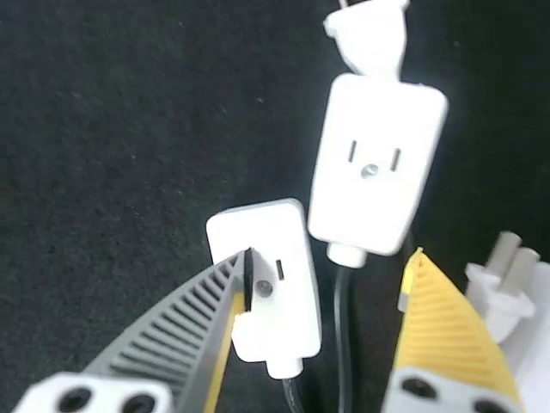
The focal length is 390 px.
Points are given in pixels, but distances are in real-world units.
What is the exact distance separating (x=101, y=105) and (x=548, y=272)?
0.433ft

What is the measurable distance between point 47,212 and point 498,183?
0.447 feet

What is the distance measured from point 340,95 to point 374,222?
3.3cm

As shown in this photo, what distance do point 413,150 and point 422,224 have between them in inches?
1.40

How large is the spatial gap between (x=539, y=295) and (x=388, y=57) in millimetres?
75

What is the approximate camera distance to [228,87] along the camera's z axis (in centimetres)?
11.3

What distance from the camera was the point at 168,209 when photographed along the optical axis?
12.1 cm

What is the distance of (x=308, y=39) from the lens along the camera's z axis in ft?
0.358

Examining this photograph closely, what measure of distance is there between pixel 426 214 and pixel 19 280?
0.130 meters

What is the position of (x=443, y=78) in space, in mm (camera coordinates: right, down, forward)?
(49, -34, 110)

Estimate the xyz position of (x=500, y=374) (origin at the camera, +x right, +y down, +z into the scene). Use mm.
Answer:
(46, 34, 77)

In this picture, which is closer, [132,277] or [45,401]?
[45,401]

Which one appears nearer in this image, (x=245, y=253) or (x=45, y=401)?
(x=45, y=401)

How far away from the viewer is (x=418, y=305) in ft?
0.331

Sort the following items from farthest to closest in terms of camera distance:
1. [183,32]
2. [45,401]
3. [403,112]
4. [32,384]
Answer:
[32,384] > [183,32] > [403,112] > [45,401]

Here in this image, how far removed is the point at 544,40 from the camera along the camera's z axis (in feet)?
0.350

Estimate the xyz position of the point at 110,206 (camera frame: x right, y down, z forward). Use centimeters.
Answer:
(-4.8, 0.1, 12.1)

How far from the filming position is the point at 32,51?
0.113 meters

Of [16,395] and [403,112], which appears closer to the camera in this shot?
[403,112]

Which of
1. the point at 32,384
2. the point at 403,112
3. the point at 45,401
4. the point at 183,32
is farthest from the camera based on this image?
the point at 32,384

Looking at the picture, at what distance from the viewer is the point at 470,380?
77mm

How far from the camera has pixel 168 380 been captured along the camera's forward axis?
79mm

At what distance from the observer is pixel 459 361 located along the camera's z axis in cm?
8.2
